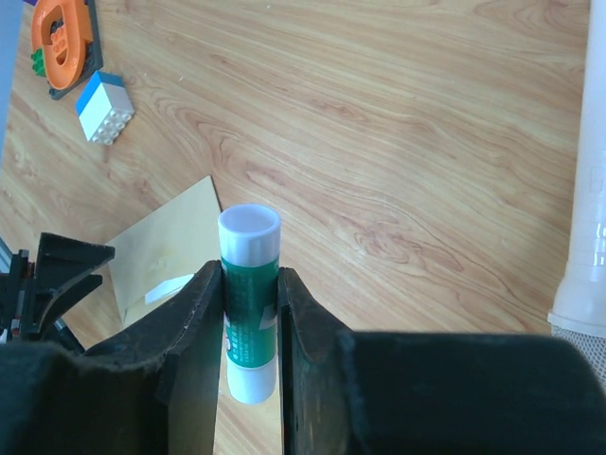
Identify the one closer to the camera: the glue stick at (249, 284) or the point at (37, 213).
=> the glue stick at (249, 284)
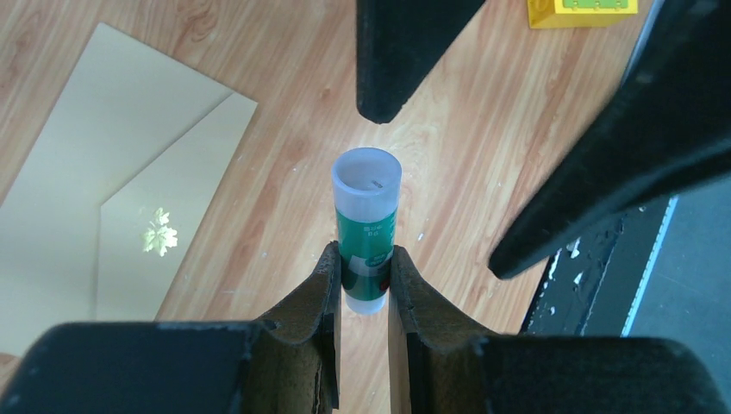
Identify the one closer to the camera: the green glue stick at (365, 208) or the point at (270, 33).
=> the green glue stick at (365, 208)
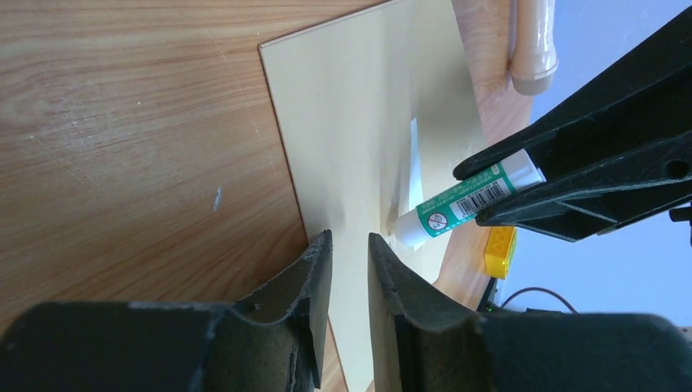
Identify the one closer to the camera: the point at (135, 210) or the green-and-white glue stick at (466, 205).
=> the point at (135, 210)
